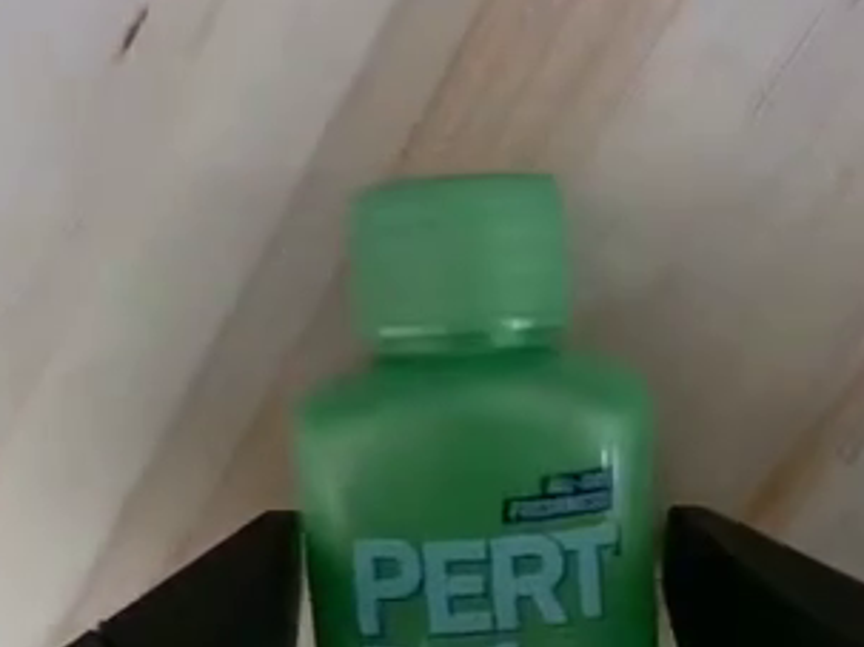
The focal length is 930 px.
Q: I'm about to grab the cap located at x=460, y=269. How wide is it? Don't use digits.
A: two centimetres
